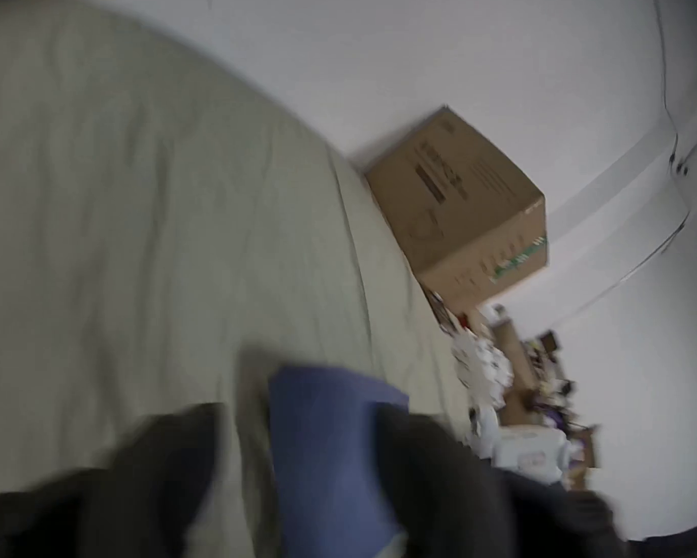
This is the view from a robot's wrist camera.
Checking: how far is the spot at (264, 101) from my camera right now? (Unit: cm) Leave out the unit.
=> 64.7
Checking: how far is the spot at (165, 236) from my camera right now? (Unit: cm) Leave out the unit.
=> 19.5
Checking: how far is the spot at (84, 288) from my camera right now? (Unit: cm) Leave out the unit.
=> 12.1
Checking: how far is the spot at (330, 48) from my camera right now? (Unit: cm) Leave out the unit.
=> 77.6
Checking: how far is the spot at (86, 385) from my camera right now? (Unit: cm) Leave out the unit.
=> 9.9
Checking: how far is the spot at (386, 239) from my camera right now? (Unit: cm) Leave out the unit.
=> 82.7
